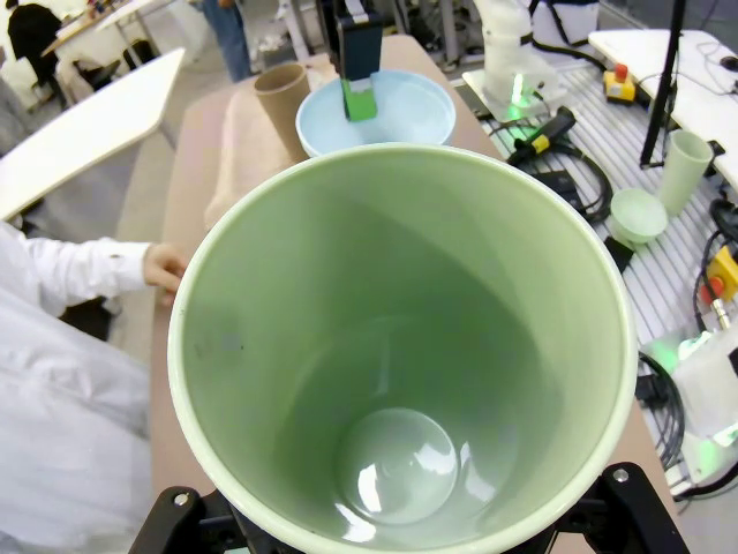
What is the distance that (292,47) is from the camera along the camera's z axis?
2.115 meters

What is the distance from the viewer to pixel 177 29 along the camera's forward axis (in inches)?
118.10

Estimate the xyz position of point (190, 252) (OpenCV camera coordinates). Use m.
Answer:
(-0.290, -0.052, 0.641)

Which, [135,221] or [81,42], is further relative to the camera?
[81,42]

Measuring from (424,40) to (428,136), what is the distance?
2.395m

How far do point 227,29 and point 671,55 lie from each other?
7.519ft

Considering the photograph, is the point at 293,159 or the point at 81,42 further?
the point at 81,42

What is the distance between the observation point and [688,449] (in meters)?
0.446

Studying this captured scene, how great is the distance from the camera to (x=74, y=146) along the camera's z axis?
40.86 inches

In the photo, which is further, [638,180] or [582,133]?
[582,133]

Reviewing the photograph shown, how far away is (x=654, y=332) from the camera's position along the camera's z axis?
56.9 cm

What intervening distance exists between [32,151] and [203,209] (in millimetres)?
1105

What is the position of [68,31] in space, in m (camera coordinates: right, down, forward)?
(-2.832, -2.376, 2.693)

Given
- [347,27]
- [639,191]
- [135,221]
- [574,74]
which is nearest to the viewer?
[347,27]

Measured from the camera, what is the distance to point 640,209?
25.15 inches

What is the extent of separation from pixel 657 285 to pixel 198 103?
1.091 meters

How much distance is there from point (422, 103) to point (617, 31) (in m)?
1.117

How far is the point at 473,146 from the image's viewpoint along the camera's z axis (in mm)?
654

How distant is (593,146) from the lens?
2.630 feet

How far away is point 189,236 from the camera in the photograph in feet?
2.190

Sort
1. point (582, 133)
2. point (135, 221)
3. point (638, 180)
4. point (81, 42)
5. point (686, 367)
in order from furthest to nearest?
point (81, 42) > point (135, 221) > point (582, 133) > point (638, 180) > point (686, 367)

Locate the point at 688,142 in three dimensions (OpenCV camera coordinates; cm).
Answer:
(58.8, -25.9, 58.0)

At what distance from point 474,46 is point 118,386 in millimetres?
2885
